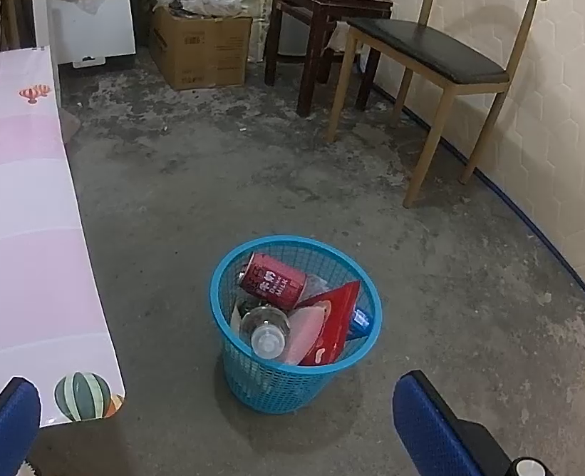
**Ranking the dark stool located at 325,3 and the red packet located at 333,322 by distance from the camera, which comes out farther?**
dark stool

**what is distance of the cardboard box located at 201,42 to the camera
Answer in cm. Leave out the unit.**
143.1

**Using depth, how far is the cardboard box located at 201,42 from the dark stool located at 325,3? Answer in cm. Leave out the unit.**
47.7

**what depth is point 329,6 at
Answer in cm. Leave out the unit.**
123.8

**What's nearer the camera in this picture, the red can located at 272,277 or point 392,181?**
red can located at 272,277

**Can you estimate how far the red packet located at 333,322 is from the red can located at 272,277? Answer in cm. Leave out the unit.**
11.1

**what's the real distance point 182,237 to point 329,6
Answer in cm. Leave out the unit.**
85.7

